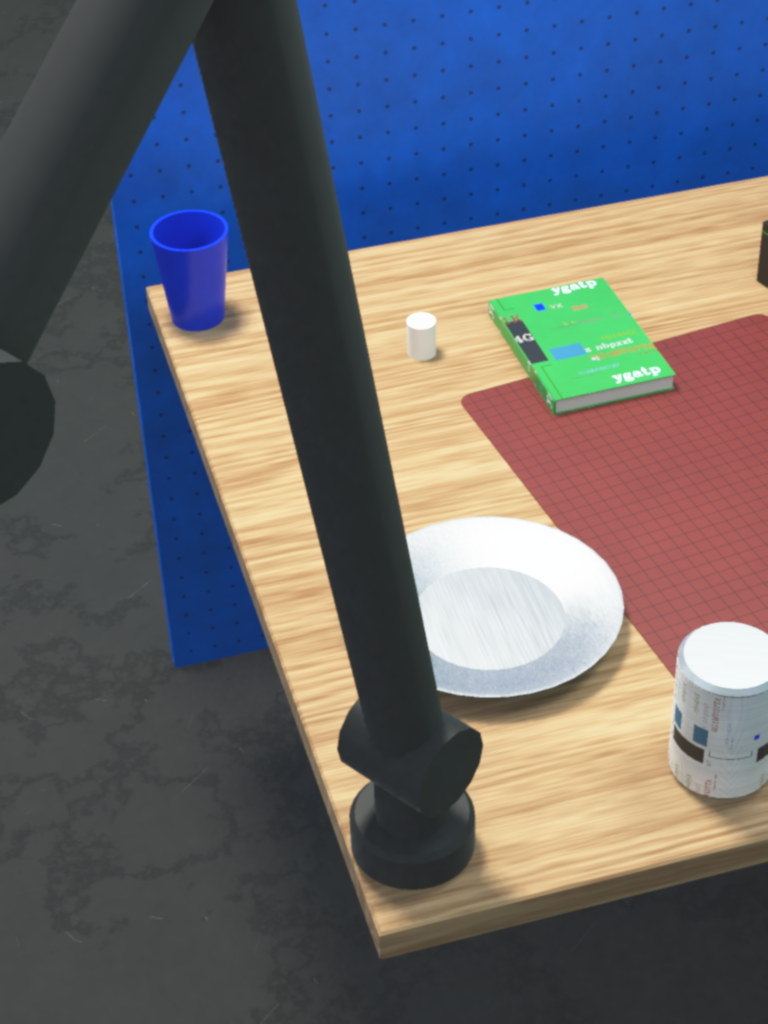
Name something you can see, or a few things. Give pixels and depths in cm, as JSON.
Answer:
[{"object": "book", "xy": [580, 345], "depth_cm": 180.5}, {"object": "plate", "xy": [511, 604], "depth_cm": 155.4}]

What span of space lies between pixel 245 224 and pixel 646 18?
117.8cm

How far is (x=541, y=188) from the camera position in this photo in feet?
6.967

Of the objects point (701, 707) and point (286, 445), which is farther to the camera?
point (286, 445)

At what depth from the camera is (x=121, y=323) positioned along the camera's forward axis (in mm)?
2992

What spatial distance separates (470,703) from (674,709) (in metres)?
0.169

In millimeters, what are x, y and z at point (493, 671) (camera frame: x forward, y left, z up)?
(1494, -83, -122)

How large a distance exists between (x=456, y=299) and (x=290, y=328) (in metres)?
0.911

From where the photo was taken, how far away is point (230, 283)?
6.349ft

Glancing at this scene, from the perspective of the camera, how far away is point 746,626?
1374 millimetres

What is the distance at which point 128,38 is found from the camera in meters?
0.802

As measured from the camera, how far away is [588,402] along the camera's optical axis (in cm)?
175.7

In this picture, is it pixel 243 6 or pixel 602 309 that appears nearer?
pixel 243 6

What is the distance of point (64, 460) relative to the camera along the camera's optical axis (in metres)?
2.732

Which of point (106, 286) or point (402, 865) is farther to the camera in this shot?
point (106, 286)

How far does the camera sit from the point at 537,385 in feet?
5.833

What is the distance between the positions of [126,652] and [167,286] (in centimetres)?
71.0

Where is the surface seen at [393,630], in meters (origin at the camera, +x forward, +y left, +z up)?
(1.184, -0.006, -0.072)
